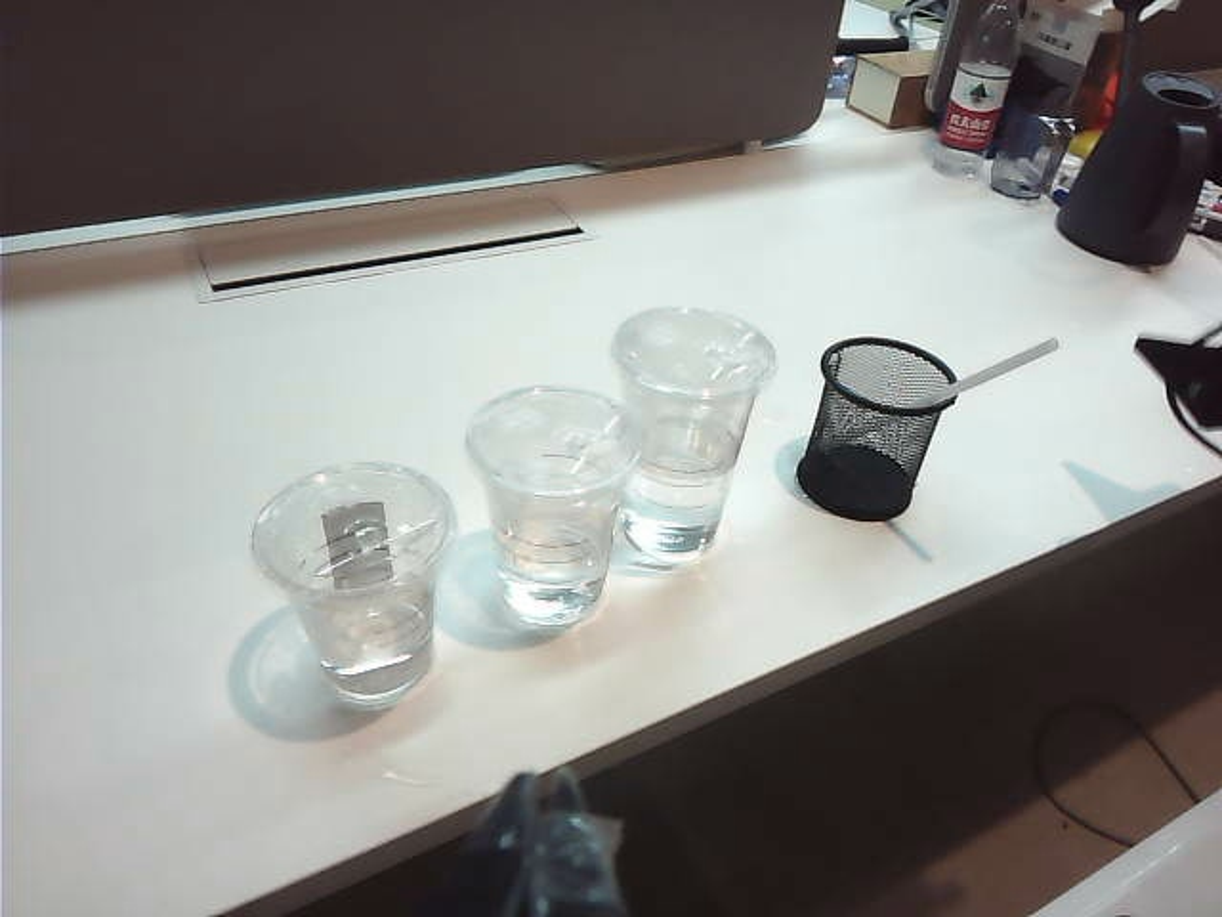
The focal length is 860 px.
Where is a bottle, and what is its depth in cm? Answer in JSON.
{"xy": [990, 52], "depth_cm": 109.0}
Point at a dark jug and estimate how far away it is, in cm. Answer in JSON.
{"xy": [1131, 205], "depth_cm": 96.5}
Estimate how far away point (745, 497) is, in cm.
62.9
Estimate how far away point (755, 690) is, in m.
0.511
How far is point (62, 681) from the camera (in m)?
0.472
